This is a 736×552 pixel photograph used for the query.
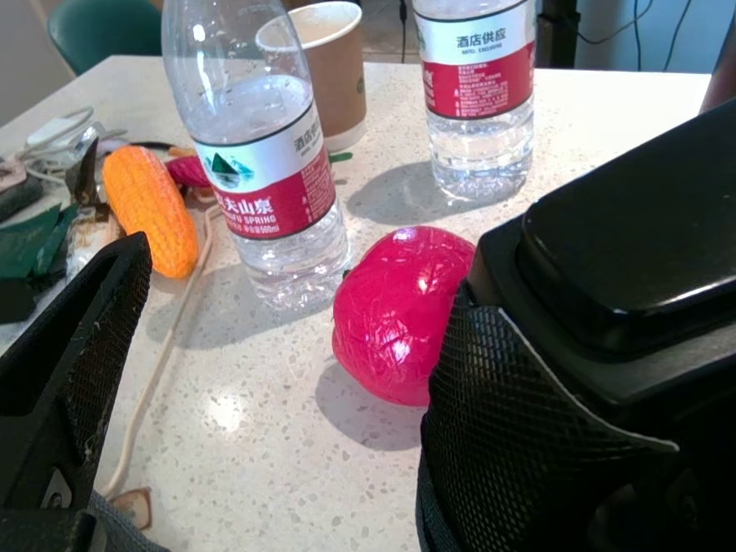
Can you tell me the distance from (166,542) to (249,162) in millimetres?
175

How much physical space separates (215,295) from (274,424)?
0.356 feet

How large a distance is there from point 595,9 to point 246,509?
162.0 cm

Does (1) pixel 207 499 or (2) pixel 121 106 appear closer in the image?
(1) pixel 207 499

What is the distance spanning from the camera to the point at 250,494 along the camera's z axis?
241 mm

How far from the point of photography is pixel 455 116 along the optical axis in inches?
12.75

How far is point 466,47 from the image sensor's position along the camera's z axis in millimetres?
294

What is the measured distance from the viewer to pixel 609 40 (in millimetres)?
1532

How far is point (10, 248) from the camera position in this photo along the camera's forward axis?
384 millimetres

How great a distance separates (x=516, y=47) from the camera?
0.297 metres

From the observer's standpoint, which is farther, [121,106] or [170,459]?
[121,106]

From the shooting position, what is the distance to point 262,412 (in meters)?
0.271

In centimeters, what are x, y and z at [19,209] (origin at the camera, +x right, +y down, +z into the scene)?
(-32.0, -6.1, 46.1)

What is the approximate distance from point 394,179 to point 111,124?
35.2cm

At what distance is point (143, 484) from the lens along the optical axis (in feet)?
0.825

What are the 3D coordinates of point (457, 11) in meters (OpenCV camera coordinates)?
(0.045, -0.136, 0.285)

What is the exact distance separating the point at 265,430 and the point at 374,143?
0.260 meters

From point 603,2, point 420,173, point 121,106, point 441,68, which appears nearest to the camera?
point 441,68

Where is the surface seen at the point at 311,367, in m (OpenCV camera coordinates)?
(-0.031, 0.049, 0.288)

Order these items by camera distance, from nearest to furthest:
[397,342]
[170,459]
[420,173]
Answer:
[397,342], [170,459], [420,173]

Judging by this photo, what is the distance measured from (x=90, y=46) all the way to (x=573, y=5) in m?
1.016

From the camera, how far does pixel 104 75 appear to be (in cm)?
68.1

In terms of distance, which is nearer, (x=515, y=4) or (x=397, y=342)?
(x=397, y=342)
